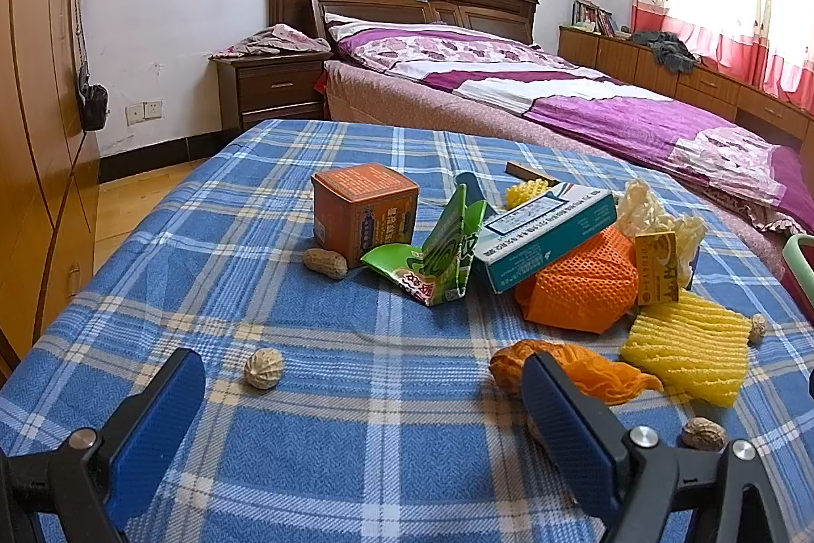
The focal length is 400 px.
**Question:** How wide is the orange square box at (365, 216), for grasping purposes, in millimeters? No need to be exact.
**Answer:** Approximately 62 millimetres

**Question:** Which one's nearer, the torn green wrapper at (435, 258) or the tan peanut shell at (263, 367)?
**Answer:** The tan peanut shell

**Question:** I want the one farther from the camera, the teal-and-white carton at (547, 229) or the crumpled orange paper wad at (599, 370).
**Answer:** The teal-and-white carton

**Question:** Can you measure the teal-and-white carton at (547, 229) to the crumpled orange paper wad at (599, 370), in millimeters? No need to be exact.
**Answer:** Approximately 79 millimetres

